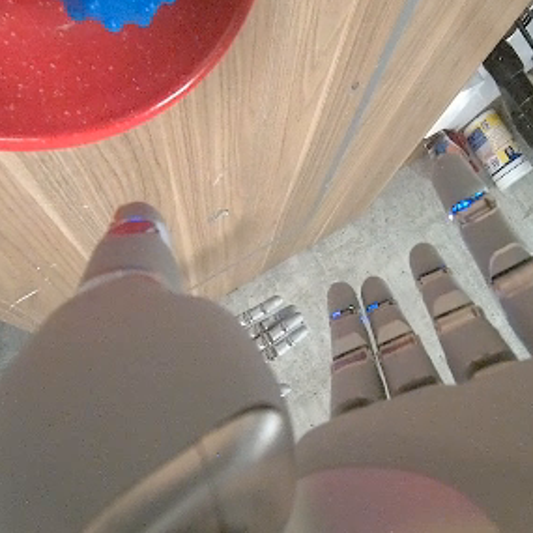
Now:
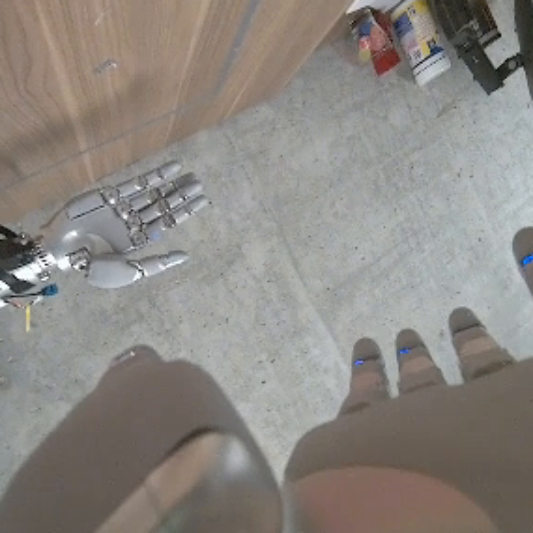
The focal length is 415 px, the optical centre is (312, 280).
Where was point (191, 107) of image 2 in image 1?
[285, 238]
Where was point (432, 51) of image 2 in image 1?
[511, 157]
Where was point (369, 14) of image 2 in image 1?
[443, 134]
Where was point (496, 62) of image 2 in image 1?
out of view
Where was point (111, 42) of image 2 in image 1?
[225, 195]
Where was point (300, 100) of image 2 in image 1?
[382, 218]
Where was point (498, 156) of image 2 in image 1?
out of view
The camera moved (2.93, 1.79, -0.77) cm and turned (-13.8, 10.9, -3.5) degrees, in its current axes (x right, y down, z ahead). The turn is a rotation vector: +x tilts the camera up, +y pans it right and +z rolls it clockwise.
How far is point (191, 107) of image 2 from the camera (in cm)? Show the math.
Match in image 1: (285, 238)
Lens distortion: small, but non-square pixels can throw off triangulation
Estimated depth ≈ 80.7 cm
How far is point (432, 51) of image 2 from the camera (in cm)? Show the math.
Match in image 1: (511, 157)
Lens distortion: small, but non-square pixels can throw off triangulation
Estimated depth ≈ 122.3 cm
